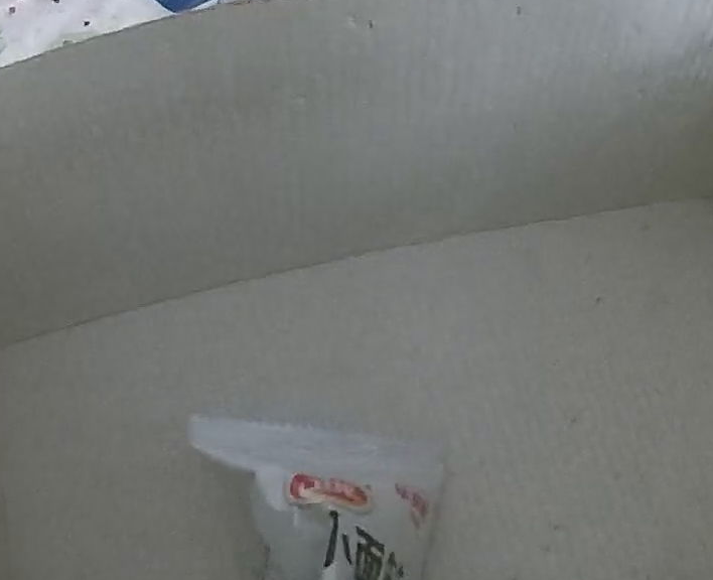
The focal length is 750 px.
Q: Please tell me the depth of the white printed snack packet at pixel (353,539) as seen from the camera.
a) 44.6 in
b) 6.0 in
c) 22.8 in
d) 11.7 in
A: b
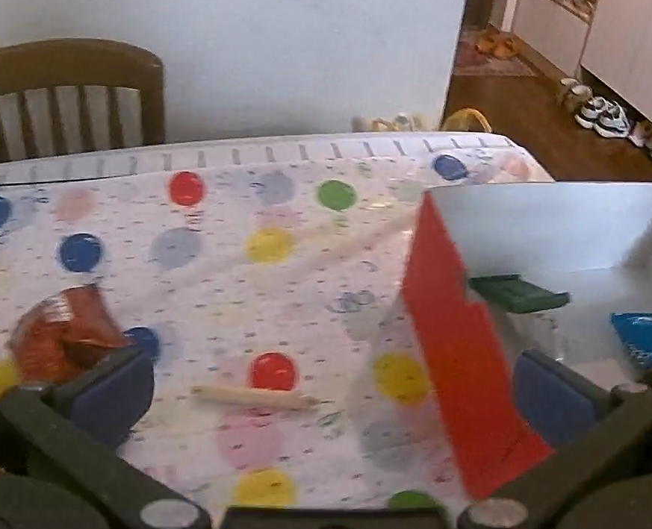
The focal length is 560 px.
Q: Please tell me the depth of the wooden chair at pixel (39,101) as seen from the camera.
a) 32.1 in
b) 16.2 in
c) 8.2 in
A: a
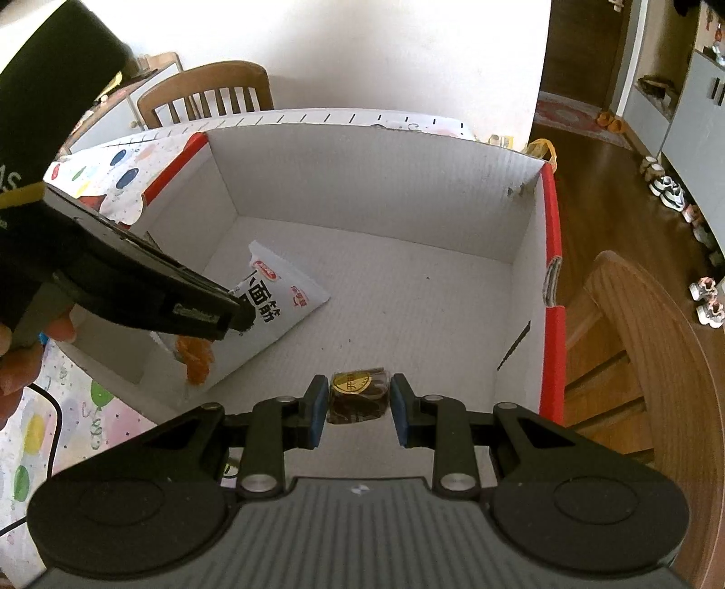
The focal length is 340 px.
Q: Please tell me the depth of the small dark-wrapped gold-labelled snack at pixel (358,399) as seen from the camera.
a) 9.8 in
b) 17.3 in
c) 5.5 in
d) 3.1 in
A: c
